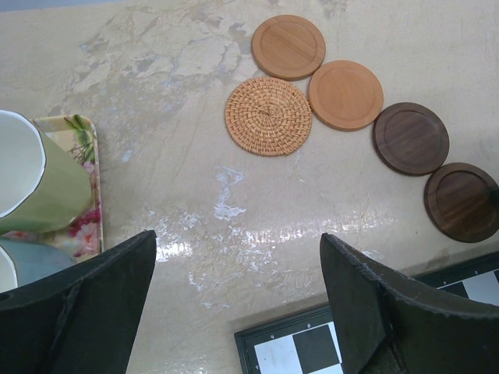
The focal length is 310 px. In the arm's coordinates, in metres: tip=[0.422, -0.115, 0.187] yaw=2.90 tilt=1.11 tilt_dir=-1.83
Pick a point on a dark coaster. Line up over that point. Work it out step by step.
Dark coaster: at (409, 134)
Spot straight below the gripper: (240, 257)
Gap right in the image ≈ 0.194 m
Gap up in the image ≈ 0.137 m
Image right, in the arm's axes = (cos(yaw), sin(yaw)) = (cos(2.90), sin(2.90)) = (-0.971, 0.239)
Image up, in the arm's axes = (-sin(yaw), cos(yaw)) = (-0.239, -0.971)
Move = gap right × image right + gap up × image up = 0.194 × (-0.971, 0.239) + 0.137 × (-0.239, -0.971) = (-0.221, -0.087) m
Target = tip + move = (0.422, -0.115) + (-0.221, -0.087) = (0.201, -0.202) m
Distance to move = √((-0.221)² + (-0.087)²) = 0.238 m
Lined up before the move (within 0.02 m)? 0.238 ≥ 0.02, so no
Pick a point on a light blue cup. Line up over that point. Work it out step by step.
Light blue cup: at (26, 262)
Spot straight below the gripper: (240, 257)
Gap right in the image ≈ -0.147 m
Gap up in the image ≈ -0.009 m
Image right, in the arm's axes = (cos(yaw), sin(yaw)) = (cos(2.90), sin(2.90)) = (-0.971, 0.239)
Image up, in the arm's axes = (-sin(yaw), cos(yaw)) = (-0.239, -0.971)
Move = gap right × image right + gap up × image up = -0.147 × (-0.971, 0.239) + (-0.009) × (-0.239, -0.971) = (0.145, -0.026) m
Target = tip + move = (0.422, -0.115) + (0.145, -0.026) = (0.567, -0.141) m
Distance to move = √(0.145² + (-0.026)²) = 0.147 m
Lined up before the move (within 0.02 m)? 0.147 ≥ 0.02, so no
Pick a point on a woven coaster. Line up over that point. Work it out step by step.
Woven coaster: at (267, 111)
Spot straight below the gripper: (240, 257)
Gap right in the image ≈ 0.029 m
Gap up in the image ≈ 0.162 m
Image right, in the arm's axes = (cos(yaw), sin(yaw)) = (cos(2.90), sin(2.90)) = (-0.971, 0.239)
Image up, in the arm's axes = (-sin(yaw), cos(yaw)) = (-0.239, -0.971)
Move = gap right × image right + gap up × image up = 0.029 × (-0.971, 0.239) + 0.162 × (-0.239, -0.971) = (-0.067, -0.150) m
Target = tip + move = (0.422, -0.115) + (-0.067, -0.150) = (0.355, -0.265) m
Distance to move = √((-0.067)² + (-0.150)²) = 0.164 m
Lined up before the move (within 0.02 m)? 0.164 ≥ 0.02, so no
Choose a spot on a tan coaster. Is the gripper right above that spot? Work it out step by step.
Tan coaster: at (288, 46)
Spot straight below the gripper: (240, 257)
Gap right in the image ≈ 0.056 m
Gap up in the image ≈ 0.249 m
Image right, in the arm's axes = (cos(yaw), sin(yaw)) = (cos(2.90), sin(2.90)) = (-0.971, 0.239)
Image up, in the arm's axes = (-sin(yaw), cos(yaw)) = (-0.239, -0.971)
Move = gap right × image right + gap up × image up = 0.056 × (-0.971, 0.239) + 0.249 × (-0.239, -0.971) = (-0.114, -0.228) m
Target = tip + move = (0.422, -0.115) + (-0.114, -0.228) = (0.308, -0.343) m
Distance to move = √((-0.114)² + (-0.228)²) = 0.255 m
Lined up (within 0.02 m)? 0.255 ≥ 0.02, so no
